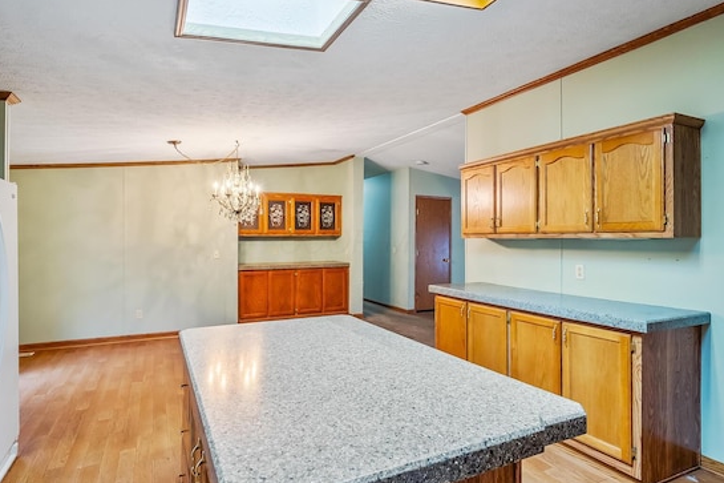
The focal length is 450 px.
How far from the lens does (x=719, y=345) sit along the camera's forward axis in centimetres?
243

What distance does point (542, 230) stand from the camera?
10.4 feet

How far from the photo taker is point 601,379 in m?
2.44

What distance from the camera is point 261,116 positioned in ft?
12.9

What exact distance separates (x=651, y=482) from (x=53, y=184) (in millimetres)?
6321

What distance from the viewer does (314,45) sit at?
99.8 inches

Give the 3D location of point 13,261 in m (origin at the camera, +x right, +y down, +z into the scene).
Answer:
(-2.12, 0.12, 2.73)

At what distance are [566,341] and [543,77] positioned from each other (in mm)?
1982

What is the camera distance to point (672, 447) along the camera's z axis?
2363 mm

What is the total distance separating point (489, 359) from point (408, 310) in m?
4.50

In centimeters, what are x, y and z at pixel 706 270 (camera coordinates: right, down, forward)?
(192, 16, 249)

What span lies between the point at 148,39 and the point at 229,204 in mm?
2580

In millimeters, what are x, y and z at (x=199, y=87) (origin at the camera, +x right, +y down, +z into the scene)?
(-1107, -1053, 3053)

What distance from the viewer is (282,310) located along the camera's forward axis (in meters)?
6.56

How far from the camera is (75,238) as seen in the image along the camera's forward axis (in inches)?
214

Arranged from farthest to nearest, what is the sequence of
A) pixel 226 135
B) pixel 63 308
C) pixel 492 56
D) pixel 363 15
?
1. pixel 63 308
2. pixel 226 135
3. pixel 492 56
4. pixel 363 15

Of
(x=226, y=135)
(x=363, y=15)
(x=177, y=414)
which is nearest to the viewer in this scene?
(x=363, y=15)

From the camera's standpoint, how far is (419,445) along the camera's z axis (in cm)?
88

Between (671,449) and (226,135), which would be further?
(226,135)

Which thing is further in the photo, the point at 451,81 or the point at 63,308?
the point at 63,308

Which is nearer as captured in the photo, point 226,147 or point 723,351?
point 723,351

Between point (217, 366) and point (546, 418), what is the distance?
3.22 feet

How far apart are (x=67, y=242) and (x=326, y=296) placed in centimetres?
342
